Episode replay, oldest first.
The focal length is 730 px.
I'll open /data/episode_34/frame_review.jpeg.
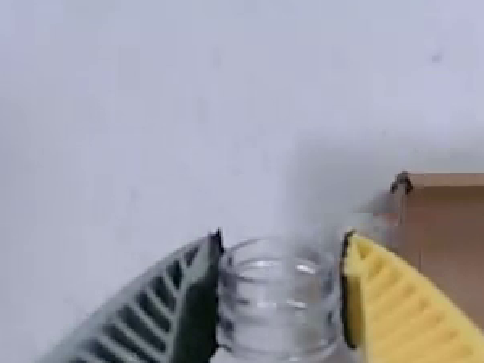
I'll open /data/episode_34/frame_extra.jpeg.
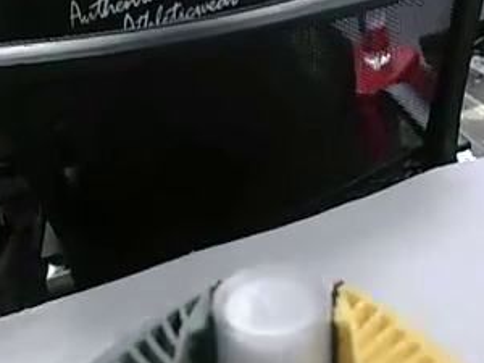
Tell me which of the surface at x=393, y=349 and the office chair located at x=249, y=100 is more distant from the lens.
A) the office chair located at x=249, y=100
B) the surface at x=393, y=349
A
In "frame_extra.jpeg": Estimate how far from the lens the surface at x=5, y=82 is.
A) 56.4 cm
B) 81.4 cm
A
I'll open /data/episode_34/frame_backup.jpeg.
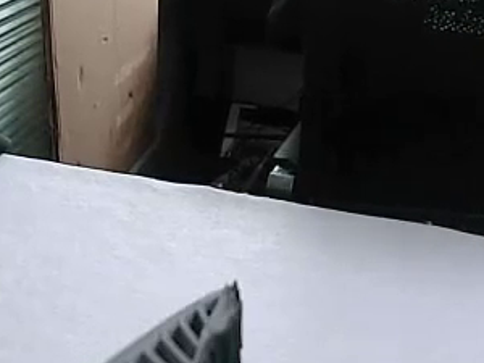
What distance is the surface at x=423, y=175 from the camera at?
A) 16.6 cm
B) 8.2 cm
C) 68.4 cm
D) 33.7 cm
C
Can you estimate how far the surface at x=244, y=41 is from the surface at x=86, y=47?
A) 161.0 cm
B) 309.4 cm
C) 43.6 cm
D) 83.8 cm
D
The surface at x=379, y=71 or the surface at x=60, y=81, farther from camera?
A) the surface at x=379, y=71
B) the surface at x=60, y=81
B
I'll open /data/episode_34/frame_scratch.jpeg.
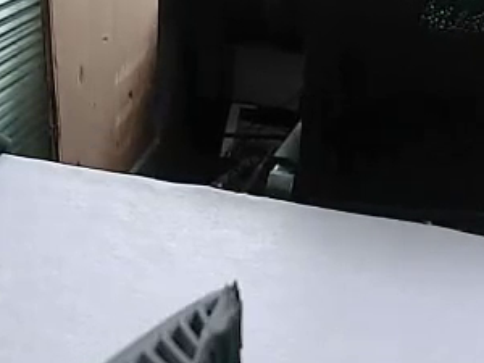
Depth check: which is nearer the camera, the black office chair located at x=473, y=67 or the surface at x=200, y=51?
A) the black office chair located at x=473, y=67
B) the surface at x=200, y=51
A
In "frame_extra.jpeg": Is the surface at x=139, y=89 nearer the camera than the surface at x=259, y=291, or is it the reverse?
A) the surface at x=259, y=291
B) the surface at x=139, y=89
A
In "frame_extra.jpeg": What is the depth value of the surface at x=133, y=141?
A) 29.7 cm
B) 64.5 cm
B
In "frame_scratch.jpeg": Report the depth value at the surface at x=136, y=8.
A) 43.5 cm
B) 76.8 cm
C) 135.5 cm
C
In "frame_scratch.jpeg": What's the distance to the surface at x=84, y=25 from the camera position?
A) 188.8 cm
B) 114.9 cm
B
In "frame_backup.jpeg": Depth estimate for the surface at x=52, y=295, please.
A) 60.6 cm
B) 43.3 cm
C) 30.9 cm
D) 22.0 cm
B
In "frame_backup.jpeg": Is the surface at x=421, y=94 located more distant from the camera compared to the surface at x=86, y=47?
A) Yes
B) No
B
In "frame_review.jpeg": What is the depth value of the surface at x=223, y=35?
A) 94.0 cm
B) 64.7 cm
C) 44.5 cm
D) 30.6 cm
D
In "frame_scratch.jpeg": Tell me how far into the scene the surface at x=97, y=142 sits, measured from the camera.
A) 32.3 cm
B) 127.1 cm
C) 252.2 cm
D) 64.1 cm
B
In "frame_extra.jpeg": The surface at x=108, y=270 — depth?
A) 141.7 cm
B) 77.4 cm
B
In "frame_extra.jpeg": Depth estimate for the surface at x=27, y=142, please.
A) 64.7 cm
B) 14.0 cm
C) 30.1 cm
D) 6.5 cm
A
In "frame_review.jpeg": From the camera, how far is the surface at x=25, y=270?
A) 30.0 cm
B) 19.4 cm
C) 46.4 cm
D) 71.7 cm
A
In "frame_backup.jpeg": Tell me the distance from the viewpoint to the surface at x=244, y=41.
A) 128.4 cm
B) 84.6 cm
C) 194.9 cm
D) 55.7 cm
C
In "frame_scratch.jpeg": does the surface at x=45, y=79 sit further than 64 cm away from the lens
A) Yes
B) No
A
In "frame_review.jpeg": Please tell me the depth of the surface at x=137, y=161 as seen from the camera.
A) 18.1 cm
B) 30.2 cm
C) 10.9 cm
B
